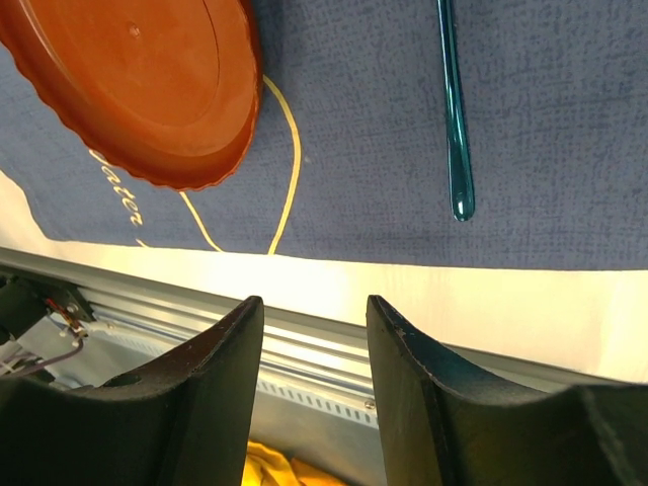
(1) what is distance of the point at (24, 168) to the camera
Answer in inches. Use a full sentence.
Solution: In this image, the depth of the point at (24, 168) is roughly 13.5 inches.
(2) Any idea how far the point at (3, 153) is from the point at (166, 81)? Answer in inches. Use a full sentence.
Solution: The Euclidean distance from the point at (3, 153) to the point at (166, 81) measures 8.9 inches.
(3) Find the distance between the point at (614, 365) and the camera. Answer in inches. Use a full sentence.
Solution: By my estimate, the point at (614, 365) is 9.0 inches from the camera.
